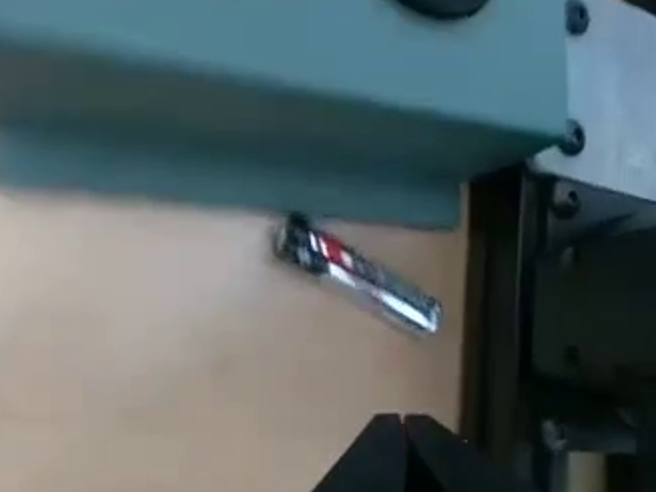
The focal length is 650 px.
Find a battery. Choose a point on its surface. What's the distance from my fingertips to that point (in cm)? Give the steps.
Where the fingertips would meet: at (405, 435), depth ≈ 10.9 cm
Battery: at (309, 250), depth ≈ 15.1 cm
Ahead = object depth − fingertip depth = 15.1 − 10.9 = 4.2 cm
Right of the fingertips ≈ -1.8 cm
Down from the fingertips ≈ -3.6 cm
Total distance = √(ahead² + right² + down²) = √(4.2² + (-1.8)² + (-3.6)²) = 5.8 cm
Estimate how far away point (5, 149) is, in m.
0.13
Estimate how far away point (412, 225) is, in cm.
16.7
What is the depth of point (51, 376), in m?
0.13
